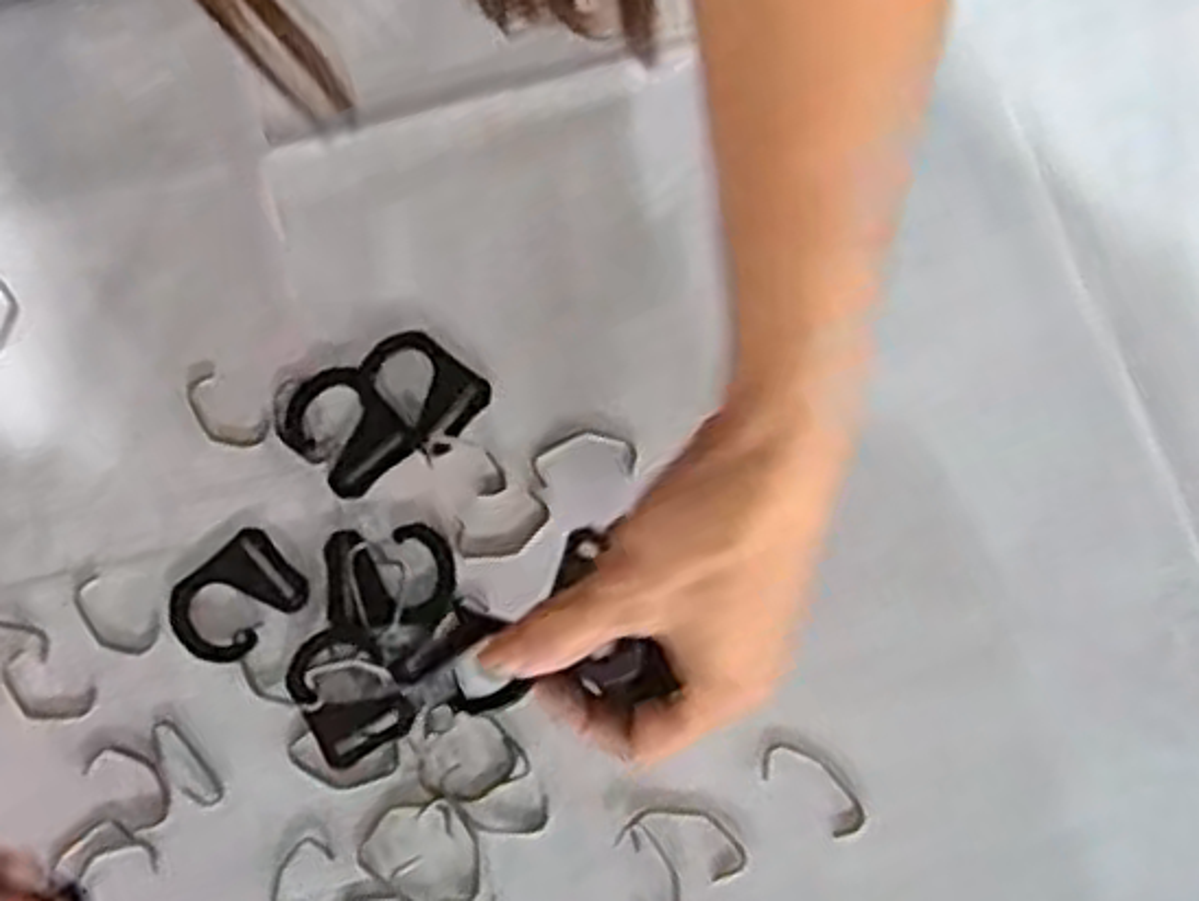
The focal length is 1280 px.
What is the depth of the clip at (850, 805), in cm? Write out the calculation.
Edges: (765, 748), (864, 829)
True span ≈ 4.2 cm
Apparent span = √((864 - 765)² + (829 - 748)²) = 128 px
Depth = focal length × true span / apparent span = 1280 × 4.2 / 128 = 42.0 cm
